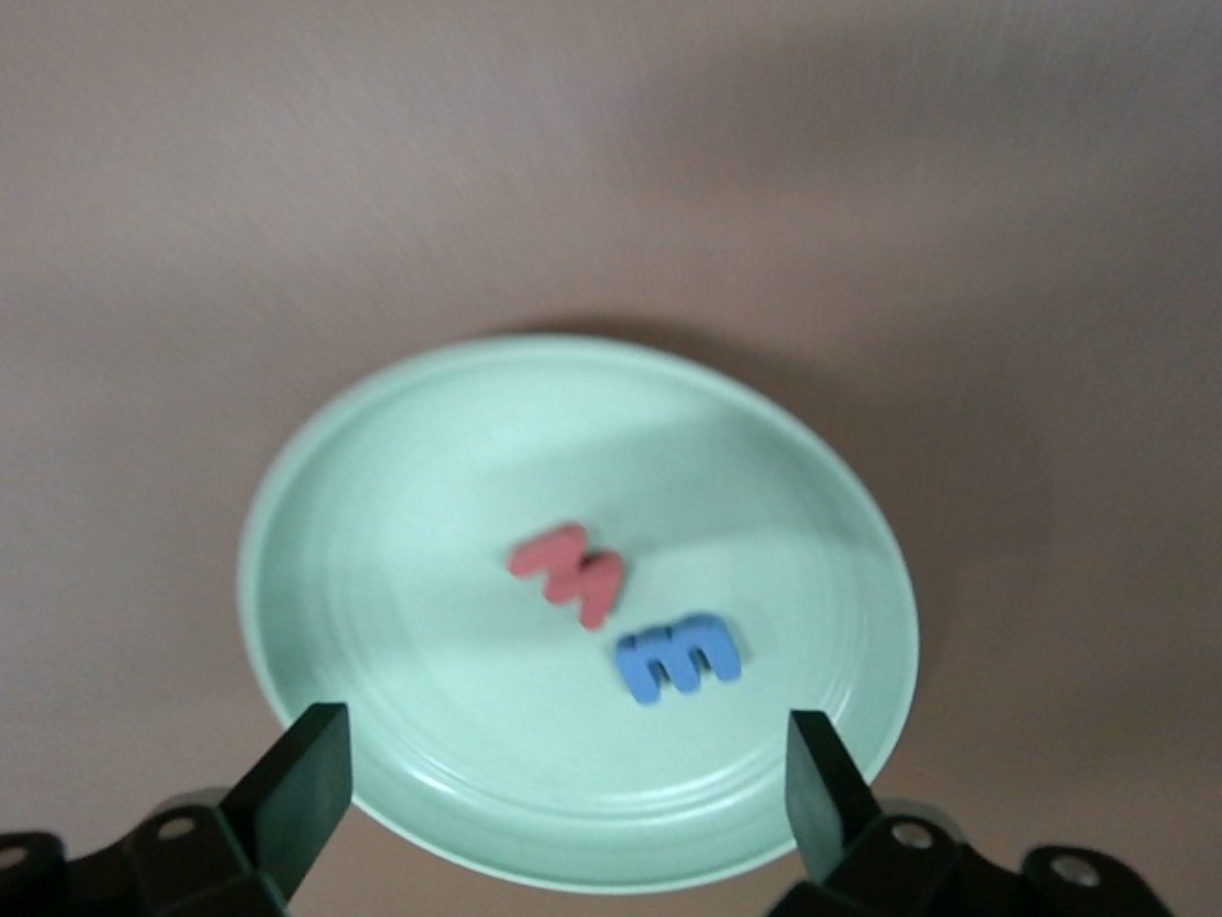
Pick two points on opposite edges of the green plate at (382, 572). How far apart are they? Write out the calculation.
True span ≈ 19.7 cm
Edge pixels: (241, 616), (915, 616)
Span in the image = 915 - 241 = 674 px
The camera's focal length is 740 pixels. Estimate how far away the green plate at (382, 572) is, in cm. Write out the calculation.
Depth = focal length · true span / span in the image = 740 · 19.7 / 674 = 21.6 cm
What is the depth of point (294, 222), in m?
0.200
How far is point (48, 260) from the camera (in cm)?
21.1
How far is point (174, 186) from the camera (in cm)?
19.9
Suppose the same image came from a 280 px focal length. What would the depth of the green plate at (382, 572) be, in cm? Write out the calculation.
Depth = focal length · true span / span in the image = 280 · 19.7 / 674 = 8.2 cm
